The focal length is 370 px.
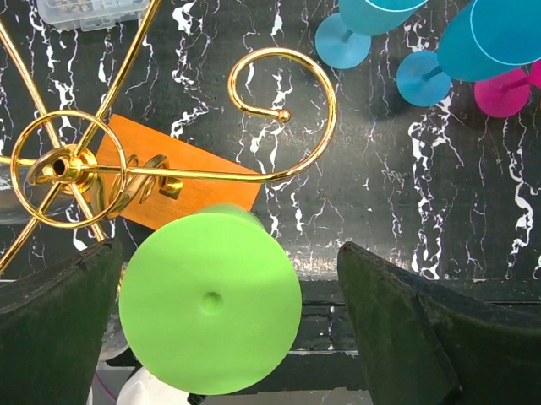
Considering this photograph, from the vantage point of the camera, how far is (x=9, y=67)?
45.2 cm

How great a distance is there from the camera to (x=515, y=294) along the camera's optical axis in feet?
1.77

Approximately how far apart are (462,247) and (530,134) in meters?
0.18

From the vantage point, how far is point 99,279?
121 millimetres

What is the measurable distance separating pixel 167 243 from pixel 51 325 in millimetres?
62

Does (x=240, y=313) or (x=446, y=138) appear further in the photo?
(x=446, y=138)

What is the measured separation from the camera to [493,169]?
0.53m

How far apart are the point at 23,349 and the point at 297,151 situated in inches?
17.45

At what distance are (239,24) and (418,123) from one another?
10.78 inches

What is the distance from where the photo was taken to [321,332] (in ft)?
1.68

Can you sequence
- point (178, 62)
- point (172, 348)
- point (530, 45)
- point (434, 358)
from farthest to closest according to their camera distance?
point (178, 62), point (530, 45), point (172, 348), point (434, 358)

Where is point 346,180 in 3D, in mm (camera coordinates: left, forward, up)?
(-100, 506, 29)

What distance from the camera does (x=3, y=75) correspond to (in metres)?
0.45

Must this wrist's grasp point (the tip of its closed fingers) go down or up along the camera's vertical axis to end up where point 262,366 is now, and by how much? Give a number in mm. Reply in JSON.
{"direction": "down", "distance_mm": 48}

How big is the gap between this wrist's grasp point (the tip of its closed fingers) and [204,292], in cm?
2.0

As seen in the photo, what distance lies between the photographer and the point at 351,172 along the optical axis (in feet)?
1.66

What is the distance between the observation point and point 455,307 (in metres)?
0.09

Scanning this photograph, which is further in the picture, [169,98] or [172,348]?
[169,98]

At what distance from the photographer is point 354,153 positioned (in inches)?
19.93

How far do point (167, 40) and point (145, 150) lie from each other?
15.2cm

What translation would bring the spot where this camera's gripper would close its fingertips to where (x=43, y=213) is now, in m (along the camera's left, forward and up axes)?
(0.094, 0.020, 0.014)

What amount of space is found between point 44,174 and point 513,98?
577mm

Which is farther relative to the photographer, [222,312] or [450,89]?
[450,89]

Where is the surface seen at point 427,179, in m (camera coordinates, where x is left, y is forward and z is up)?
(-0.211, 0.518, 0.031)

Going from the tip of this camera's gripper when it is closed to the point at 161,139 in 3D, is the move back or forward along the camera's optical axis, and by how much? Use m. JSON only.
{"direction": "forward", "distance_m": 0.309}

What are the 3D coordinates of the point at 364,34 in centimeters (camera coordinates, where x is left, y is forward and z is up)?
(-9.9, 39.9, 17.9)

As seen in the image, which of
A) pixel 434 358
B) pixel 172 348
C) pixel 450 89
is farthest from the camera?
pixel 450 89
